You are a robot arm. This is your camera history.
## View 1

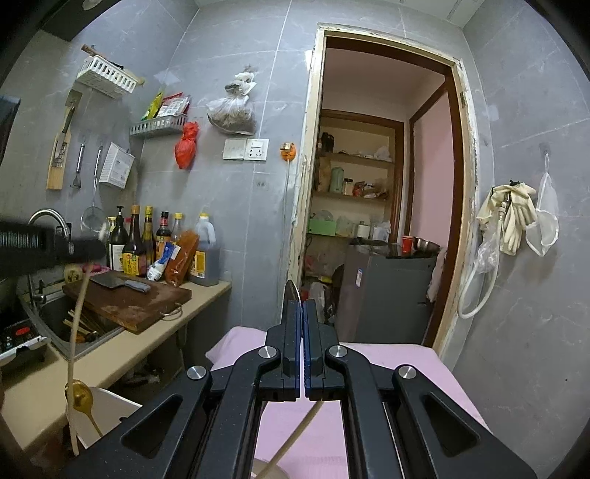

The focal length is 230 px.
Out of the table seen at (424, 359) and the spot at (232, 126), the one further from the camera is the spot at (232, 126).
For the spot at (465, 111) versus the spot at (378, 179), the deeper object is the spot at (378, 179).
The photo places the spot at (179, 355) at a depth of 75.7 centimeters.
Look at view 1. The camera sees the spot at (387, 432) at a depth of 4.1 centimeters.
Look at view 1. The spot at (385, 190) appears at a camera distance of 202.0 centimeters.
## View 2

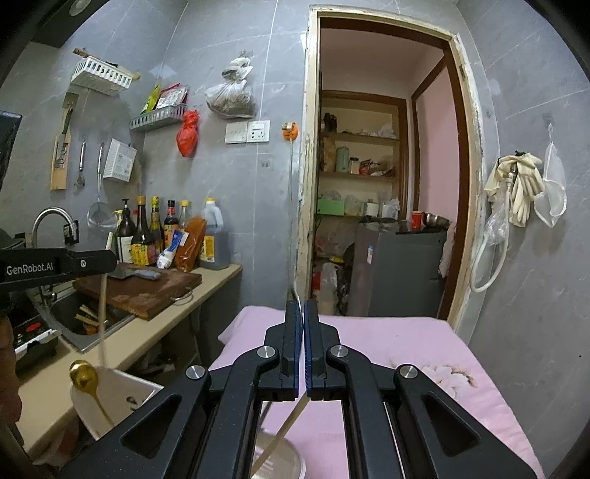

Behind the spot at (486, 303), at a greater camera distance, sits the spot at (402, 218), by 116.2 centimeters.
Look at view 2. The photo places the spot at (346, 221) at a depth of 204.5 centimeters.
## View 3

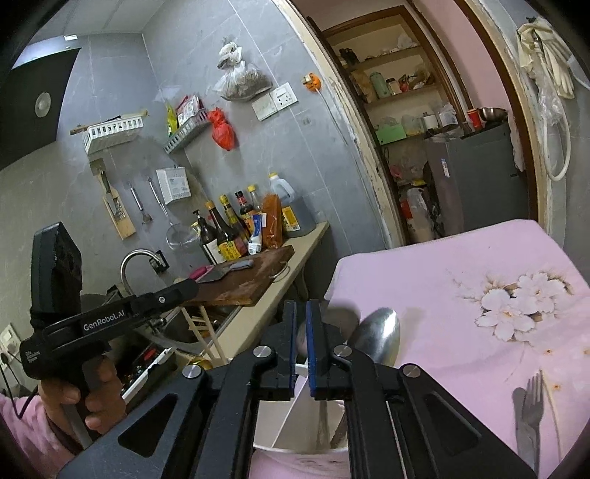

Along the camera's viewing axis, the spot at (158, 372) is 33.7 centimeters out.
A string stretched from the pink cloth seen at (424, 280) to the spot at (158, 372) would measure 53.2 centimeters.
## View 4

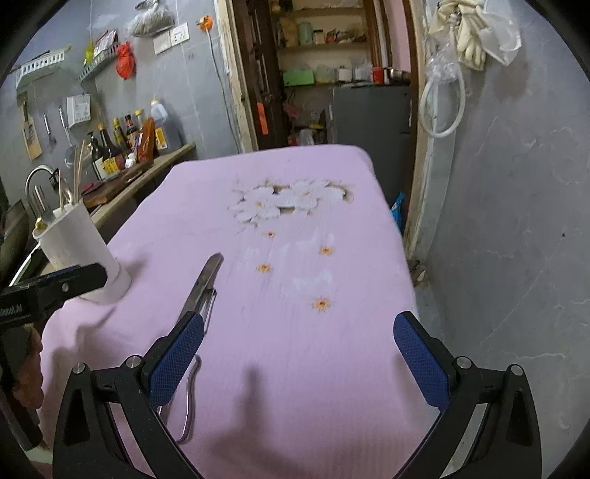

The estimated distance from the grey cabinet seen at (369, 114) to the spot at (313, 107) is 97.8 centimeters.
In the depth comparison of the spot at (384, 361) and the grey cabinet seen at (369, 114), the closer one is the spot at (384, 361).
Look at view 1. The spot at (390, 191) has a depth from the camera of 198.4 centimeters.
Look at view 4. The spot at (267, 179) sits 39.9 centimeters from the camera.
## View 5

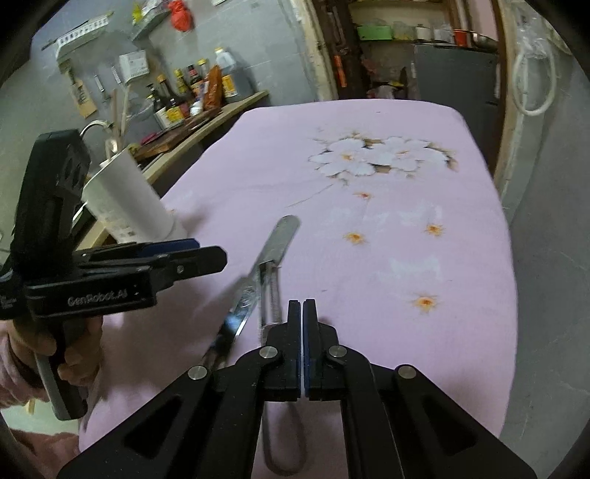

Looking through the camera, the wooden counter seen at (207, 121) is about 59.1 centimeters away.
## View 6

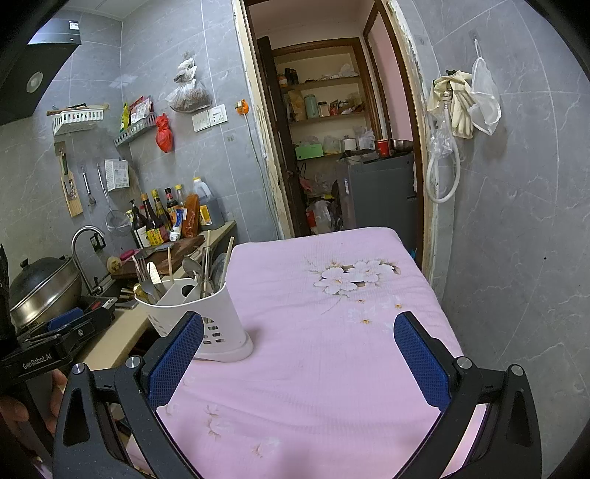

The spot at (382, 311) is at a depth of 35.9 centimeters.
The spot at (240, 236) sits 108.7 centimeters from the camera.
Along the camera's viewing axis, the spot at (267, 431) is 19.4 centimeters out.
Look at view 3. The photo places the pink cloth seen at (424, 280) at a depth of 34.9 centimeters.
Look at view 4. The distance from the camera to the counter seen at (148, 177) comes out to 58.3 centimeters.
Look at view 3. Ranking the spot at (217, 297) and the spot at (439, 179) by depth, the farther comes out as the spot at (439, 179).
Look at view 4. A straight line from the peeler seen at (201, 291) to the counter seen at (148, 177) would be 59.4 centimeters long.
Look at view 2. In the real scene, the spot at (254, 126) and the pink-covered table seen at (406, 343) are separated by 81.6 centimeters, point to point.
